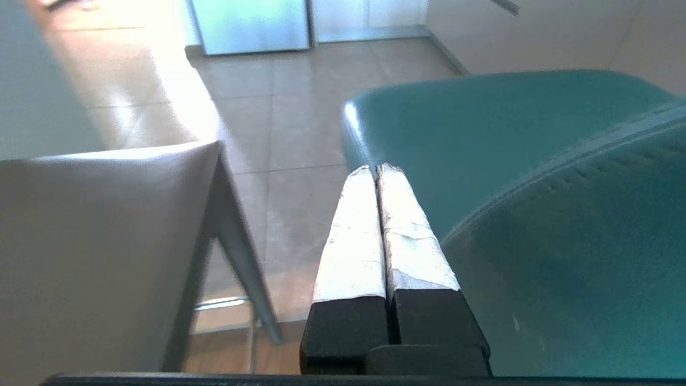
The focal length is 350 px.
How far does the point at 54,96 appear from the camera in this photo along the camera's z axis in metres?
0.877

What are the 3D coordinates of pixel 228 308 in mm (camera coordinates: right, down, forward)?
(-293, 278, 863)

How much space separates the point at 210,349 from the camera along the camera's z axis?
0.789 metres

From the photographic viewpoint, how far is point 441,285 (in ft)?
0.267

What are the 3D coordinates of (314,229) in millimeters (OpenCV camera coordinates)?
(-94, 97, 1067)

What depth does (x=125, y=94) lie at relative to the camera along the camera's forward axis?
5.392ft

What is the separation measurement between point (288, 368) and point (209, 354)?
0.184 meters

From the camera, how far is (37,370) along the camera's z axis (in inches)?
8.83

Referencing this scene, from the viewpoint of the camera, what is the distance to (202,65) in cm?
187.4

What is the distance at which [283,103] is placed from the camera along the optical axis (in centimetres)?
159.4

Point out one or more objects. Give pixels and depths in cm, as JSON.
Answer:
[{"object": "grey stool", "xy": [101, 240], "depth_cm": 30.2}]

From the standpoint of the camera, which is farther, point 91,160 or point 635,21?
point 635,21

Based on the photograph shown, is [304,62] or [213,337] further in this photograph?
[304,62]

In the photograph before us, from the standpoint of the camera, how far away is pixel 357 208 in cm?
10.9

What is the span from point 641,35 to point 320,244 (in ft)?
3.051

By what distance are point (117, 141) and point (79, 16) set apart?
1.868 meters

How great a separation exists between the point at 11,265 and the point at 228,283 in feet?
2.178

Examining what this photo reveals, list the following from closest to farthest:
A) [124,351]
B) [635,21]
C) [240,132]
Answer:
[124,351] → [635,21] → [240,132]
